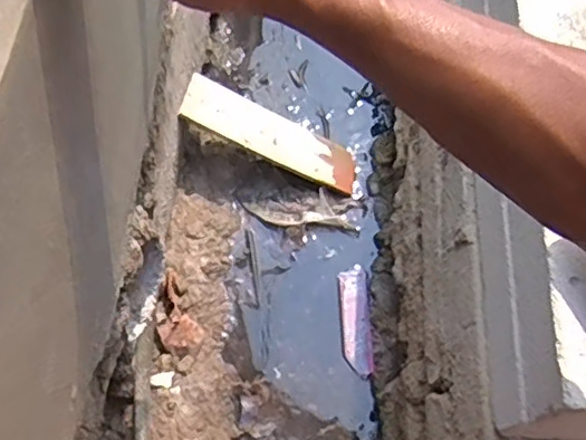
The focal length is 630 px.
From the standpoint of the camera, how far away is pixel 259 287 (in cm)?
95.0

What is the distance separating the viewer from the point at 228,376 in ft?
2.894

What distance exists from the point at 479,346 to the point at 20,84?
1.405 ft

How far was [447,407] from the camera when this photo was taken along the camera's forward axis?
0.617 meters

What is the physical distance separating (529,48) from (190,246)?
72.1 centimetres

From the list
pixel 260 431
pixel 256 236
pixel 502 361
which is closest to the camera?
pixel 502 361

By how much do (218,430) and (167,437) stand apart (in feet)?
0.215

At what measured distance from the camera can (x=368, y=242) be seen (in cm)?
96.8

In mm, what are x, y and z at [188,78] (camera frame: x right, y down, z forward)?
(-158, -212, 955)

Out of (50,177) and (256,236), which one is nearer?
(50,177)

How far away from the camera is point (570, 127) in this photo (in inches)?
10.79

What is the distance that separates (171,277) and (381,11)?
27.01 inches

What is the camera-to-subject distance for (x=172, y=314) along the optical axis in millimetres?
897

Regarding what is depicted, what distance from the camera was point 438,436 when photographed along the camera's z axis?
0.635m

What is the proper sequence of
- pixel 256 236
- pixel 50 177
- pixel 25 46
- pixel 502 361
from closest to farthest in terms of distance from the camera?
pixel 25 46
pixel 50 177
pixel 502 361
pixel 256 236

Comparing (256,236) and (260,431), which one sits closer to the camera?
(260,431)

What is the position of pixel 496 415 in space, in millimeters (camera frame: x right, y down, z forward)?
(169, 163, 523)

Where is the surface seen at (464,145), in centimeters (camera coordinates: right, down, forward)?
(8.6, -3.7, 31.3)

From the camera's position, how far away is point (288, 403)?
0.877 m

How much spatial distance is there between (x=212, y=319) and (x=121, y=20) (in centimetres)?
51.4

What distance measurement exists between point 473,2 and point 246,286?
505 mm

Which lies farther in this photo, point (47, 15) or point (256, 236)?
point (256, 236)

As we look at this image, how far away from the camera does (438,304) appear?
67.5cm
